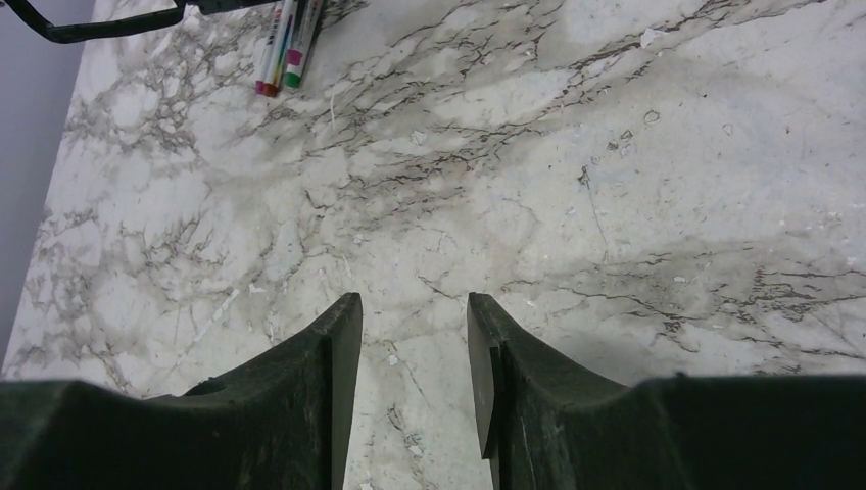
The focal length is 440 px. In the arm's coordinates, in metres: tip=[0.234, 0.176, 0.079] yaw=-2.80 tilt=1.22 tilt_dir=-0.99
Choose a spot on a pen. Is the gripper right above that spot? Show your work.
Pen: pixel (301, 36)
Where the gripper would land: (502, 320)
Error right in the image ≈ -0.138 m
Error up in the image ≈ 0.212 m
Image right, in the arm's axes = (cos(yaw), sin(yaw)) = (cos(-2.80), sin(-2.80)) = (-0.942, -0.335)
Image up, in the arm's axes = (-sin(yaw), cos(yaw)) = (0.335, -0.942)
Move = error right × image right + error up × image up = -0.138 × (-0.942, -0.335) + 0.212 × (0.335, -0.942) = (0.201, -0.153) m
New position = tip + move = (0.234, 0.176) + (0.201, -0.153) = (0.435, 0.023) m
Length of the move = √(0.201² + (-0.153)²) = 0.253 m
Lined up (within 0.02 m)? 0.253 ≥ 0.02, so no
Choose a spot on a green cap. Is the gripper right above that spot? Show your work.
Green cap: pixel (293, 79)
Where the gripper would land: (502, 320)
Error right in the image ≈ -0.146 m
Error up in the image ≈ 0.180 m
Image right, in the arm's axes = (cos(yaw), sin(yaw)) = (cos(-2.80), sin(-2.80)) = (-0.942, -0.335)
Image up, in the arm's axes = (-sin(yaw), cos(yaw)) = (0.335, -0.942)
Move = error right × image right + error up × image up = -0.146 × (-0.942, -0.335) + 0.180 × (0.335, -0.942) = (0.198, -0.121) m
New position = tip + move = (0.234, 0.176) + (0.198, -0.121) = (0.432, 0.055) m
Length of the move = √(0.198² + (-0.121)²) = 0.232 m
Lined up (within 0.02 m)? 0.232 ≥ 0.02, so no
